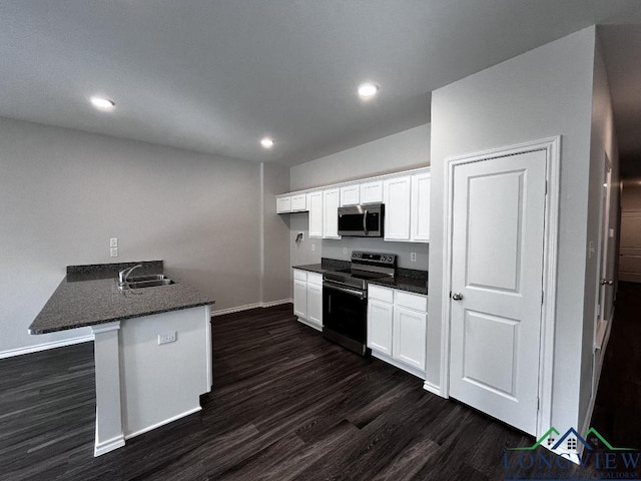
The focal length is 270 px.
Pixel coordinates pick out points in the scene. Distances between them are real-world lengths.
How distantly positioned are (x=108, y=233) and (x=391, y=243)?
378 cm

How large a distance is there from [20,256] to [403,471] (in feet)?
14.6

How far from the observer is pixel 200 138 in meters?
3.72

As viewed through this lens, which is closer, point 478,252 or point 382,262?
point 478,252

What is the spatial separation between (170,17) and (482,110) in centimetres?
222

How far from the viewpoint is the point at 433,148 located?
247 centimetres

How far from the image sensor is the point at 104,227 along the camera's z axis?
3.64 m

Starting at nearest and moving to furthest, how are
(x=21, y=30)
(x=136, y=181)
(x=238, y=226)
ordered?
(x=21, y=30)
(x=136, y=181)
(x=238, y=226)

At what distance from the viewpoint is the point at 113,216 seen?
146 inches

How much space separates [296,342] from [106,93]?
130 inches

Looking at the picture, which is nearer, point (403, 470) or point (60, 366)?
point (403, 470)

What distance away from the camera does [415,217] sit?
295 cm

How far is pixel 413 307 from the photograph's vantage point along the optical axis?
270 centimetres

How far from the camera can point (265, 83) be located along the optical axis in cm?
232

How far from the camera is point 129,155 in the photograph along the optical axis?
3.79m

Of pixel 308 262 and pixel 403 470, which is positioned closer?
pixel 403 470

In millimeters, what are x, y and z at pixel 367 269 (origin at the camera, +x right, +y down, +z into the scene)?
(660, 405, 3881)

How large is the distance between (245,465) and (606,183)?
11.6 ft

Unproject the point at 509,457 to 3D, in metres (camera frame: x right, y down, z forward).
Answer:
(1.23, 1.41, 1.79)

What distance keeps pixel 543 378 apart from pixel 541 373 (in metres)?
0.03

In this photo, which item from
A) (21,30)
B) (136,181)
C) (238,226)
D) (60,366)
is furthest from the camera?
(238,226)

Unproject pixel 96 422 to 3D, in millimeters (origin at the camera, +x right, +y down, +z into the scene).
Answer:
(-1615, 1312, 1975)

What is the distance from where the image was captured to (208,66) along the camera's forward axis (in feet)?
6.77
